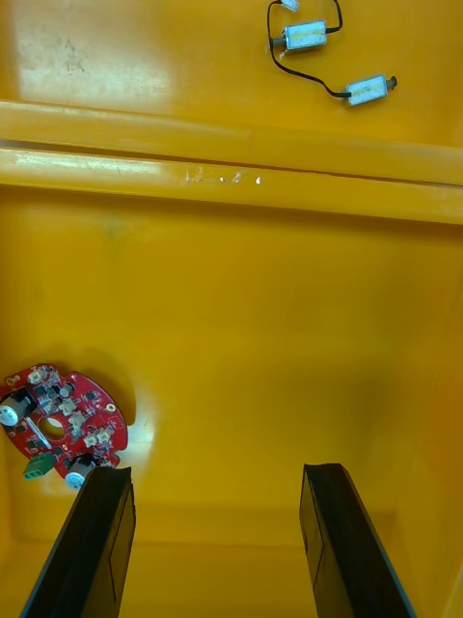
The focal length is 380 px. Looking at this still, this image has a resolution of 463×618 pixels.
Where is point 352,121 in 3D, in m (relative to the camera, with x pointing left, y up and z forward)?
(-0.073, 0.100, 0.212)

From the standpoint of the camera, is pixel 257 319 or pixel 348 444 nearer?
pixel 257 319

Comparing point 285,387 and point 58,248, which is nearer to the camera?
point 58,248

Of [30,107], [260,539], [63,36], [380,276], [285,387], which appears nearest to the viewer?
[30,107]

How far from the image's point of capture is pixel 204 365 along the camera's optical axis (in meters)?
0.255

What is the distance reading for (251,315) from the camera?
245 mm

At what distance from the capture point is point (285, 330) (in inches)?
9.80

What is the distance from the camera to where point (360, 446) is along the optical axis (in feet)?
0.913

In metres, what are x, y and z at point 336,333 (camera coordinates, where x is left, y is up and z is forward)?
(-0.075, -0.022, 0.251)

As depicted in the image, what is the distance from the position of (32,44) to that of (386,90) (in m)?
0.189

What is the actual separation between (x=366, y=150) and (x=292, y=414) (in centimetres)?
18.3

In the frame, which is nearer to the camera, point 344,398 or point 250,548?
point 344,398

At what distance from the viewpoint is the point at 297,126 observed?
212mm

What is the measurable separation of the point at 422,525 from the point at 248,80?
1.042 feet

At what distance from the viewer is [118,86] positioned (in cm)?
20.4

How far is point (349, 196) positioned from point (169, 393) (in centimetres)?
17.3

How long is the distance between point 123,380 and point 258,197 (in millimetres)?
160

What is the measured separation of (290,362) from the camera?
256mm

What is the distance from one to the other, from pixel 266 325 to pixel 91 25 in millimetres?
194

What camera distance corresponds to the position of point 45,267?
233 millimetres

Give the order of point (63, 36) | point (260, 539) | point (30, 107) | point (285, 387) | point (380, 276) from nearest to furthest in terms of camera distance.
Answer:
point (30, 107) → point (63, 36) → point (380, 276) → point (285, 387) → point (260, 539)

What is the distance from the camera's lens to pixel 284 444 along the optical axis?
10.86 inches

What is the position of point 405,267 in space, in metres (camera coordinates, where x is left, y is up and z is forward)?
(-0.116, 0.020, 0.238)
